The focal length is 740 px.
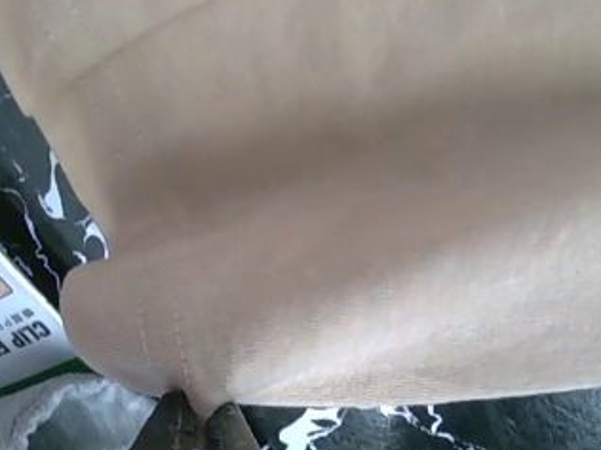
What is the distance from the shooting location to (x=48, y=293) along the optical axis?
0.669 ft

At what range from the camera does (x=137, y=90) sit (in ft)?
0.58

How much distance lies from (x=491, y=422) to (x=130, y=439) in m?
0.17

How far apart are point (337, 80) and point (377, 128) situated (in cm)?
1.6

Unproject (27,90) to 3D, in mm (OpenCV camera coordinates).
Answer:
(-65, -32, 174)

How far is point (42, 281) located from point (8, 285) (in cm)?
1.8

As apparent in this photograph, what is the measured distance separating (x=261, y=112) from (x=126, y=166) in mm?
36

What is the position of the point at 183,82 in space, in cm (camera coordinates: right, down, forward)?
(-2.8, -3.3, 17.7)

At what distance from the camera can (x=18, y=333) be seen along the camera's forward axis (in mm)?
192

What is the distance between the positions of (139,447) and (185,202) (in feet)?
0.30

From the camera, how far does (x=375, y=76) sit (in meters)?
0.18

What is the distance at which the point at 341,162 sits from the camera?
0.19 meters

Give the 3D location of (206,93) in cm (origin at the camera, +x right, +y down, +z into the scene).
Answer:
(-2.3, -3.1, 17.9)

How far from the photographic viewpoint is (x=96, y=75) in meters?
0.17

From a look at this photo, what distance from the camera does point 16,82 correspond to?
17.3 cm

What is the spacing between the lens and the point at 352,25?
173 millimetres

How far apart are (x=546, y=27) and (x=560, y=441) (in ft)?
0.47

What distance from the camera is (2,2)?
163mm
